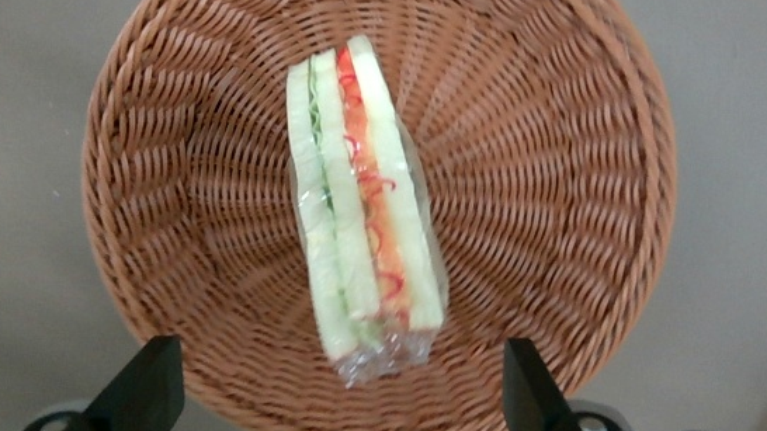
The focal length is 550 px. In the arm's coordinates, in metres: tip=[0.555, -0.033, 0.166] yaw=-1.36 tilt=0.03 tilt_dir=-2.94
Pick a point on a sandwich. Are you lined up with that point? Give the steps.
Sandwich: at (363, 207)
Spot straight below the gripper: (353, 292)
Offset right in the image ≈ 0.003 m
Offset up in the image ≈ 0.026 m
Image right, in the arm's axes = (cos(yaw), sin(yaw)) = (cos(-1.36), sin(-1.36)) = (0.209, -0.978)
Image up, in the arm's axes = (-sin(yaw), cos(yaw)) = (0.978, 0.209)
Move = offset right · image right + offset up · image up = 0.003 · (0.209, -0.978) + 0.026 · (0.978, 0.209) = (0.026, 0.002) m
New position = tip + move = (0.555, -0.033) + (0.026, 0.002) = (0.581, -0.031) m
Distance to move = √(0.026² + 0.002²) = 0.026 m
Lined up (within 0.02 m)? 0.026 ≥ 0.02, so no
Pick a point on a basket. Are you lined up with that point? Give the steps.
Basket: at (538, 108)
Spot straight below the gripper: (353, 292)
Offset right in the image ≈ 0.095 m
Offset up in the image ≈ 0.058 m
Image right, in the arm's axes = (cos(yaw), sin(yaw)) = (cos(-1.36), sin(-1.36)) = (0.209, -0.978)
Image up, in the arm's axes = (-sin(yaw), cos(yaw)) = (0.978, 0.209)
Move = offset right · image right + offset up · image up = 0.095 · (0.209, -0.978) + 0.058 · (0.978, 0.209) = (0.077, -0.081) m
New position = tip + move = (0.555, -0.033) + (0.077, -0.081) = (0.632, -0.114) m
Distance to move = √(0.077² + (-0.081)²) = 0.112 m
Lined up (within 0.02 m)? 0.112 ≥ 0.02, so no
